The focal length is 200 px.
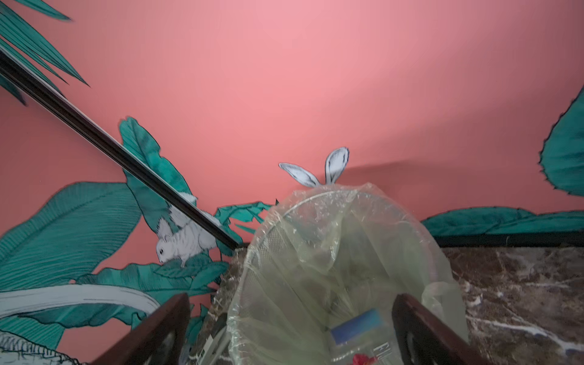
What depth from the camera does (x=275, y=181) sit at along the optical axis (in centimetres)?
53.9

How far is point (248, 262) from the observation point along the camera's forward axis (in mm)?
336

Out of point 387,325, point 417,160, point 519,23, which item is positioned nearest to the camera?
point 519,23

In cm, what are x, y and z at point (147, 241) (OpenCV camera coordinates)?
(-45.5, 15.6, 65.2)

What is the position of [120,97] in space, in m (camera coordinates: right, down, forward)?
(-0.398, -0.205, 0.483)

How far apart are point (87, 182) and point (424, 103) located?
0.805 meters

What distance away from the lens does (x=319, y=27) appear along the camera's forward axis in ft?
0.921

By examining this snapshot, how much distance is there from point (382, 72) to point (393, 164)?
167mm

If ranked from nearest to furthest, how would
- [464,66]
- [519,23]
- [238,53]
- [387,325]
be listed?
1. [519,23]
2. [464,66]
3. [238,53]
4. [387,325]

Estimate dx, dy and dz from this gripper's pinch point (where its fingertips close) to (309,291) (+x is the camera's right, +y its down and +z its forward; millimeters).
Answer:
(41, 143, 321)

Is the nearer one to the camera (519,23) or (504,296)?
(519,23)

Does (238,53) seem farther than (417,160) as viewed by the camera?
No

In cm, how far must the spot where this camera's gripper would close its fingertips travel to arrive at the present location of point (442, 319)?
15.3

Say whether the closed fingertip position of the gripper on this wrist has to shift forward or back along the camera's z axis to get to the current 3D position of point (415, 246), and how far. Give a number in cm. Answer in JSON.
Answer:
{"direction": "forward", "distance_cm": 12.4}

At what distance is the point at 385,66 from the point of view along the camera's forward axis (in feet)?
0.946

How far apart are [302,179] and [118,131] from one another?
0.536 m

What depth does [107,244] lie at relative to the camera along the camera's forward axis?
573mm

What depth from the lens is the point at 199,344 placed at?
650mm

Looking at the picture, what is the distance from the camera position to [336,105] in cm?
34.9

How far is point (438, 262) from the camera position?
197 millimetres

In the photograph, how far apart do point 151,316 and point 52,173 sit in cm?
69.8

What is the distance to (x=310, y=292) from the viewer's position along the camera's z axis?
0.418 meters

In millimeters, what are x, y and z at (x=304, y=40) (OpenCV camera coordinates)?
(21, -202, 297)

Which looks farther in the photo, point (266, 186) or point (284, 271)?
point (266, 186)

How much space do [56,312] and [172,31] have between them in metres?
0.642

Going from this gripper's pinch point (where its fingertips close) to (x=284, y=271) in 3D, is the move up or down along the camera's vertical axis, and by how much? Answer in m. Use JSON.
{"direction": "down", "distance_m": 0.088}

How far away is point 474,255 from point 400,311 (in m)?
0.467
